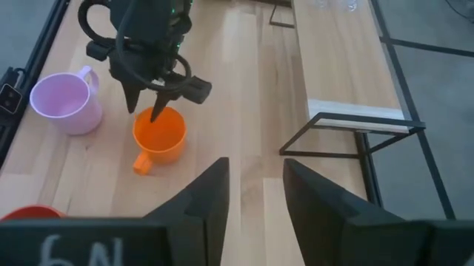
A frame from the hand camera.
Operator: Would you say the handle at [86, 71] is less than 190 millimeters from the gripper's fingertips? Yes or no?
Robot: No.
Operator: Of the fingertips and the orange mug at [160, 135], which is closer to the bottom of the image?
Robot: The fingertips.
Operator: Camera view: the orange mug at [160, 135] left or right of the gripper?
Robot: left
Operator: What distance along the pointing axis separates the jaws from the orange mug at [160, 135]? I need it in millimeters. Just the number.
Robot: 350
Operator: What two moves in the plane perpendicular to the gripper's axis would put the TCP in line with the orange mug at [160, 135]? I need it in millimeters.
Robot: 164 left, 118 down
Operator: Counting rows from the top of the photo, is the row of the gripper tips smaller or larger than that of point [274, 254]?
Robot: Smaller.
